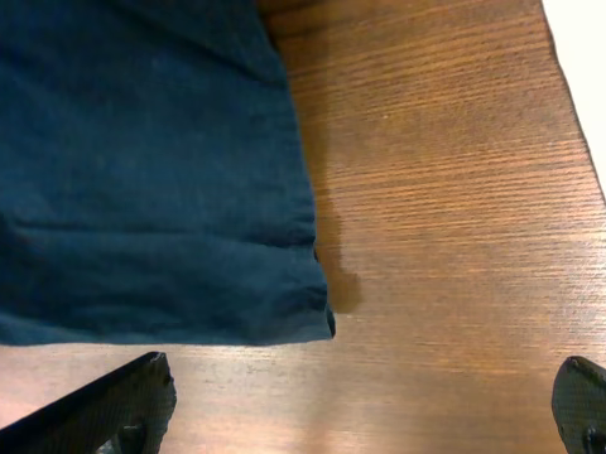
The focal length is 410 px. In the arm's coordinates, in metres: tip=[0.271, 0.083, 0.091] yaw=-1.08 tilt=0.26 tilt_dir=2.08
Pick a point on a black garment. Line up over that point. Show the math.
Black garment: at (138, 206)
Where the gripper would land: (424, 210)
Gap right in the picture ≈ -0.155 m
Gap up in the picture ≈ -0.012 m
Picture right, in the arm's axes = (cos(yaw), sin(yaw)) = (cos(-1.08), sin(-1.08)) = (0.471, -0.882)
Picture up, in the arm's axes = (-sin(yaw), cos(yaw)) = (0.882, 0.471)
Move = gap right × picture right + gap up × picture up = -0.155 × (0.471, -0.882) + (-0.012) × (0.882, 0.471) = (-0.084, 0.131) m
New position = tip + move = (0.271, 0.083) + (-0.084, 0.131) = (0.187, 0.214) m
Length of the move = √((-0.084)² + 0.131²) = 0.156 m
Lined up to begin with (within 0.02 m)? 0.156 ≥ 0.02, so no
